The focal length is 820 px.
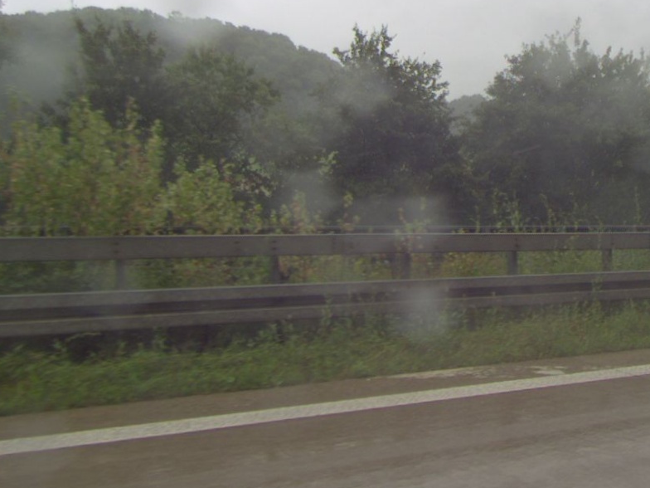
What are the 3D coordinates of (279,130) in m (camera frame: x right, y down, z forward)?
(-1.64, -4.18, 31.55)

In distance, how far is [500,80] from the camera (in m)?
37.8

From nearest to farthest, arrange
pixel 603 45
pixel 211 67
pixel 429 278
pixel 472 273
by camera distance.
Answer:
1. pixel 472 273
2. pixel 429 278
3. pixel 211 67
4. pixel 603 45

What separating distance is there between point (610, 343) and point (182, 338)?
418 cm

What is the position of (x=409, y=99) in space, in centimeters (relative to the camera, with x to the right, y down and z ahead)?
(373, -606, 3514)

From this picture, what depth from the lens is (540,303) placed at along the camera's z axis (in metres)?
8.37

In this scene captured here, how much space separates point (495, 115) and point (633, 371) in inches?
1356

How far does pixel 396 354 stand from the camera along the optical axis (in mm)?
7337

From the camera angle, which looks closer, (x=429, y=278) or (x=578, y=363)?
(x=578, y=363)

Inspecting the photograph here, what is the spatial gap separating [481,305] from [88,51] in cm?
2450

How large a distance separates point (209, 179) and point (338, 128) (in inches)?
1014

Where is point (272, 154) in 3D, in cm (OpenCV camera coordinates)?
(-189, -324, 3100)

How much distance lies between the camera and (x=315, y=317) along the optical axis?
7.36 m

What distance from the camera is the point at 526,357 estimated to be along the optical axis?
303 inches

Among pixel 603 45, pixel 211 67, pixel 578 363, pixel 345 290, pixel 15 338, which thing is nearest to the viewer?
pixel 15 338

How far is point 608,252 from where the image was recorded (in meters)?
8.97

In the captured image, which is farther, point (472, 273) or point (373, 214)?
point (373, 214)

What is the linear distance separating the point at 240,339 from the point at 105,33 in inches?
973

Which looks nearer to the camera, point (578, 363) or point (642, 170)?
point (578, 363)

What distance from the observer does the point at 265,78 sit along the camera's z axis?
32.9 metres

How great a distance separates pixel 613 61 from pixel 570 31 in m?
2.58

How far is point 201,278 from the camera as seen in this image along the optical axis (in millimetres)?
7657

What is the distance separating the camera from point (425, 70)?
1339 inches
